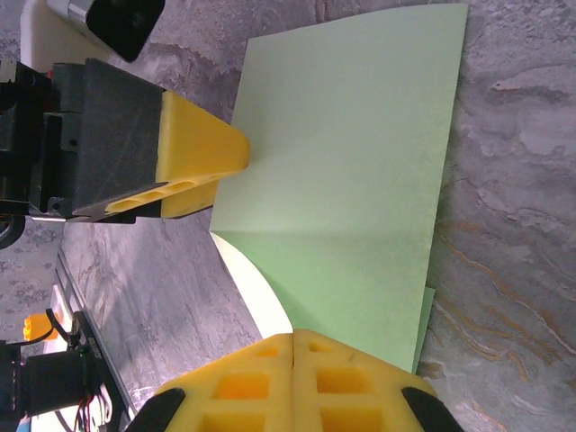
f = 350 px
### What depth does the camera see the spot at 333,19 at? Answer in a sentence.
The spot at 333,19 has a depth from the camera of 6.9 inches.

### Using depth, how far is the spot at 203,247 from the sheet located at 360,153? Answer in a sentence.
In the real scene, the spot at 203,247 and the sheet located at 360,153 are separated by 5.9 inches, point to point.

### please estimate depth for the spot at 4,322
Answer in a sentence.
The spot at 4,322 appears at a camera distance of 24.5 inches.

